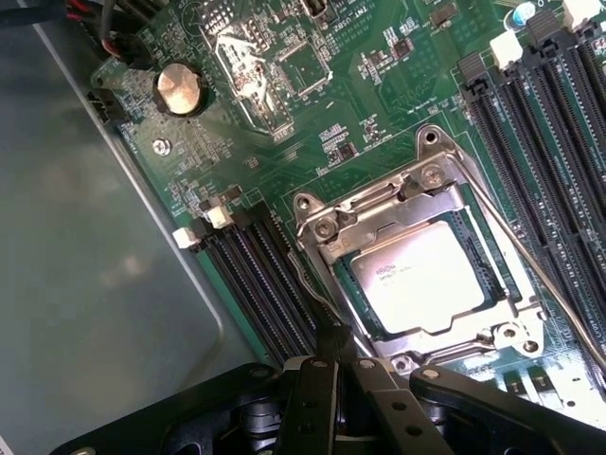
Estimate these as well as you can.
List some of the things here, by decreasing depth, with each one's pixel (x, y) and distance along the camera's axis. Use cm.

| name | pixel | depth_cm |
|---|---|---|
| black memory slot | [251, 308] | 17.6 |
| black memory slot | [287, 302] | 17.2 |
| black memory slot | [258, 281] | 17.1 |
| silver CPU processor | [387, 252] | 14.7 |
| metal CPU socket | [423, 278] | 14.6 |
| green motherboard | [326, 102] | 14.3 |
| black memory slot | [574, 145] | 12.3 |

